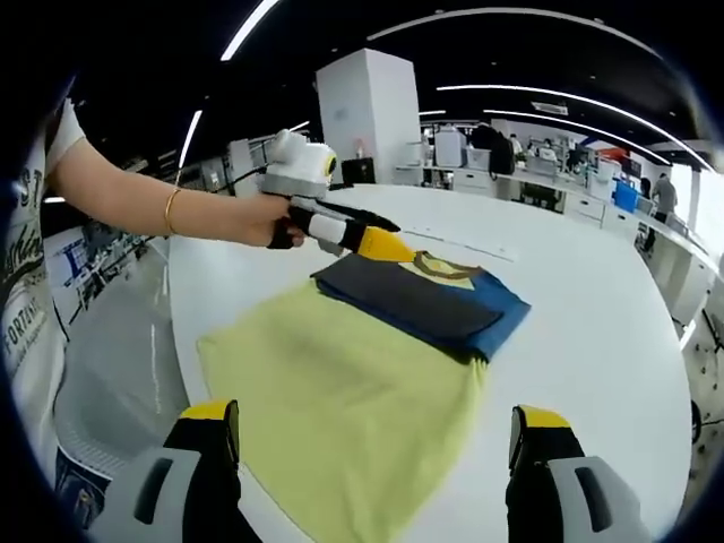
Give the depth of the point at (511, 390) relative to the camera. Give it in inches. Answer: about 8.0 inches
Give the depth of the point at (532, 128) relative to the camera. Give it in inches. Answer: about 145.4 inches
Give the depth of the point at (402, 253) relative to the camera. Give it in inches. Answer: about 8.2 inches
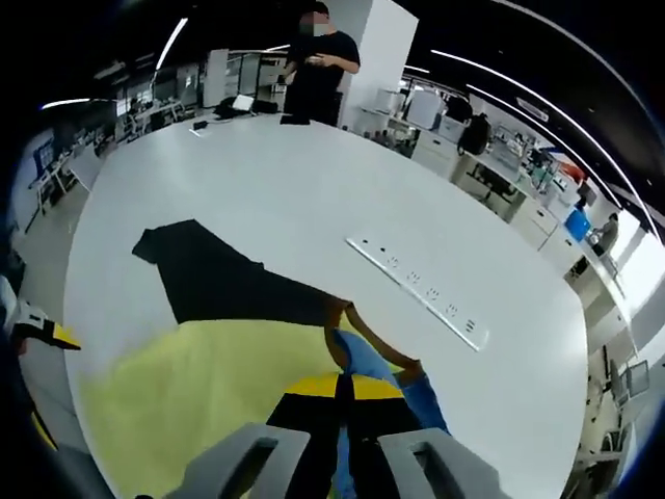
Give the depth of the white table near (259, 197) relative to the camera. Give it in inches. Answer: about 16.5 inches
Give the depth of the point at (442, 348) relative to the camera. Give it in inches. Answer: about 10.7 inches
Give the depth of the point at (517, 208) relative to the camera. Give it in inches. Answer: about 58.6 inches
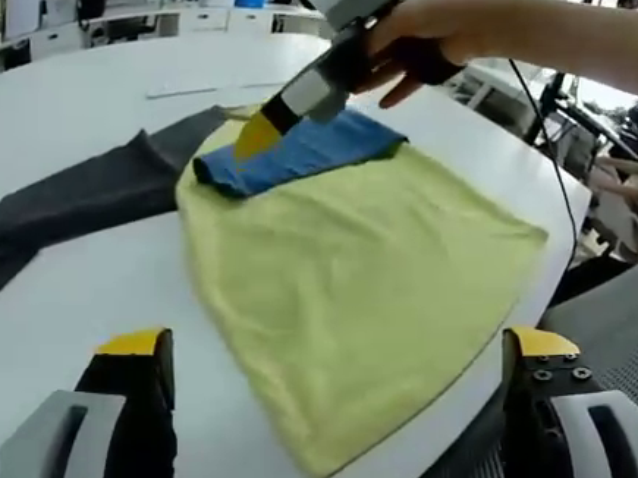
Give the depth of the point at (106, 252) relative to the camera. Give it in inches. Answer: about 8.3 inches
Give the depth of the point at (118, 25) relative to the camera. Give it in inches. Answer: about 79.5 inches
Give the depth of the garment near (349, 263) relative to the camera. Give it in inches. Answer: about 9.9 inches
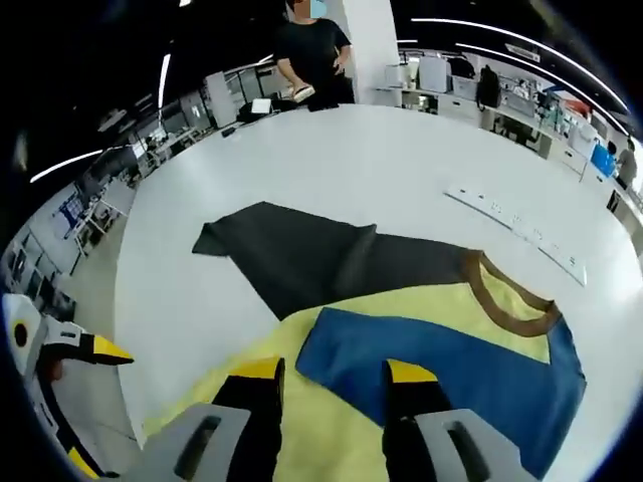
Give the depth of the point at (163, 149) relative to the camera. Give it in inches. Answer: about 122.6 inches
Give the depth of the point at (396, 196) relative to the camera. Give it in inches. Answer: about 11.5 inches
Give the depth of the point at (295, 370) relative to the camera. Give it in inches. Answer: about 6.4 inches
